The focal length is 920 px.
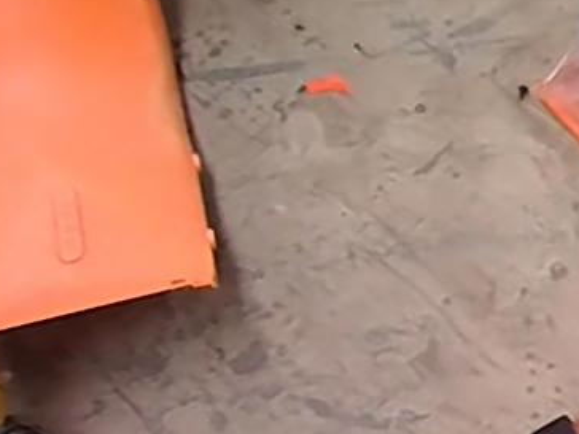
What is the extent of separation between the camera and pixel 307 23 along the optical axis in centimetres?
115.0

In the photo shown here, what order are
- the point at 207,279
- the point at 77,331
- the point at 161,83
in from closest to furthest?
the point at 207,279
the point at 77,331
the point at 161,83

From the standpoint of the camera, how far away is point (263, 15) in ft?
3.773

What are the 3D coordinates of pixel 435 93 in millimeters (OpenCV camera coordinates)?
(178, -152, 1114)

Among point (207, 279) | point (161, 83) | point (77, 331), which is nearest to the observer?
point (207, 279)

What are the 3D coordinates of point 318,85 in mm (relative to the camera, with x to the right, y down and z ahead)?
(36, -161, 1114)

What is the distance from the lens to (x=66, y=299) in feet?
2.912

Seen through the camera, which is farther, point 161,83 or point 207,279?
point 161,83

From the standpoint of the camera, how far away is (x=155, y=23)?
1.130 meters

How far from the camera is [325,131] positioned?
108.4 cm

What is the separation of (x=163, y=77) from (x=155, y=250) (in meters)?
0.287

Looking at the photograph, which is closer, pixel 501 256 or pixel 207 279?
pixel 207 279

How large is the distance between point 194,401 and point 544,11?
66.8cm

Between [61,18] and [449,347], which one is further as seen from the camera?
[61,18]

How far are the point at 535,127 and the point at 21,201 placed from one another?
0.592 meters

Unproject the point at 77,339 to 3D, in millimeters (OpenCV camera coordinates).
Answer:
(-224, 129, 1002)

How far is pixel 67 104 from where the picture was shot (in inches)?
41.00

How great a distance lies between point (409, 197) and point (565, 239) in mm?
184

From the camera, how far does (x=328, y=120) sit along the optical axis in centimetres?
109.0

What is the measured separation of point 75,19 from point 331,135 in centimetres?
32.9

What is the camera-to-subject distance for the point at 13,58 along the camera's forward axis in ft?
3.653

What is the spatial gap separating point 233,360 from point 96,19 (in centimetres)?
44.0

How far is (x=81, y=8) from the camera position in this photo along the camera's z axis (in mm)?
1094
